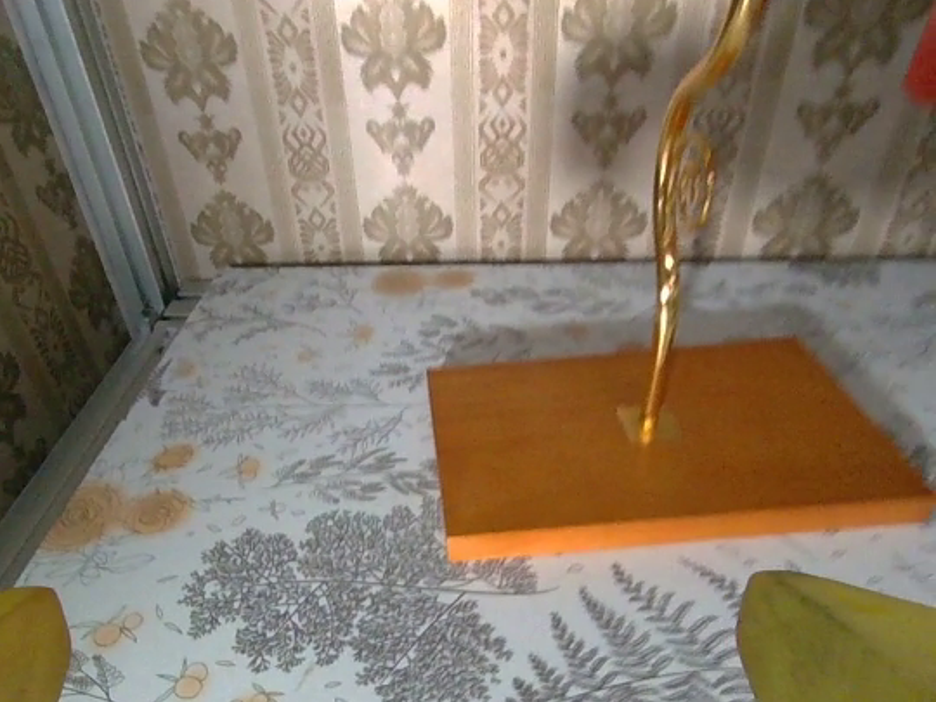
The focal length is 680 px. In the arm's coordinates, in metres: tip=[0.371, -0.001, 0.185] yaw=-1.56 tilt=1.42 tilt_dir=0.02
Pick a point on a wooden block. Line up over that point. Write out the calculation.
Wooden block: pixel (765, 448)
Where the gripper would land: below the picture
Gap right in the picture ≈ 0.163 m
Gap up in the picture ≈ 0.181 m
Picture right, in the arm's axes = (cos(yaw), sin(yaw)) = (cos(-1.56), sin(-1.56)) = (0.011, -1.000)
Picture up, in the arm's axes = (-sin(yaw), cos(yaw)) = (1.000, 0.011)
Move = gap right * picture right + gap up * picture up = 0.163 * (0.011, -1.000) + 0.181 * (1.000, 0.011) = (0.183, -0.161) m
Goal = tip + move = (0.371, -0.001) + (0.183, -0.161) = (0.554, -0.162) m
Distance to move = sqrt(0.183^2 + (-0.161)^2) = 0.244 m
Lined up before the move (within 0.02 m)? 0.244 >= 0.02, so no
